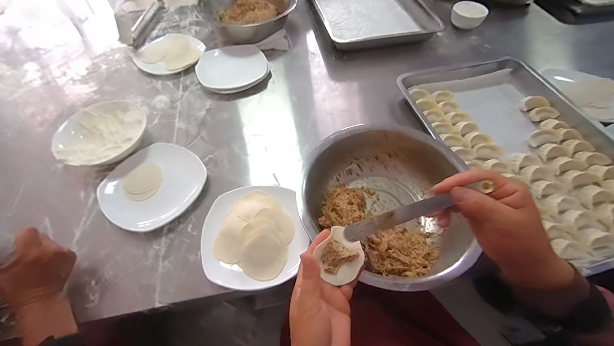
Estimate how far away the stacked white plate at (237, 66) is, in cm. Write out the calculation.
Edge pixels: (196, 77), (268, 61)
True size ≈ 19.6 cm
Apparent size = √((268 − 196)² + (77 − 61)²) = 74 px
Focal length ≈ 260 px
Distance from the camera = focal length × true size ÷ apparent size = 260 × 19.6 ÷ 74 = 68.9 cm
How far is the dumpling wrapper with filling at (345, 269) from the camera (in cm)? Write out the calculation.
Edge pixels: (358, 240), (325, 281)
True size ≈ 6.6 cm
Apparent size = √((358 − 325)² + (281 − 240)²) = 53 px
Distance from the camera = focal length × true size ÷ apparent size = 260 × 6.6 ÷ 53 = 32.4 cm
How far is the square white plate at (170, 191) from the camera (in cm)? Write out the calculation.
Edge pixels: (109, 221), (196, 155)
True size ≈ 21.3 cm
Apparent size = √((196 − 109)² + (221 − 155)²) = 109 px
Distance from the camera = focal length × true size ÷ apparent size = 260 × 21.3 ÷ 109 = 50.8 cm
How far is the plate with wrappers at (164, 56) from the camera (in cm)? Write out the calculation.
Edge pixels: (139, 68), (200, 40)
True size ≈ 19.0 cm
Apparent size = √((200 − 139)² + (68 − 40)²) = 67 px
Distance from the camera = focal length × true size ÷ apparent size = 260 × 19.0 ÷ 67 = 73.7 cm
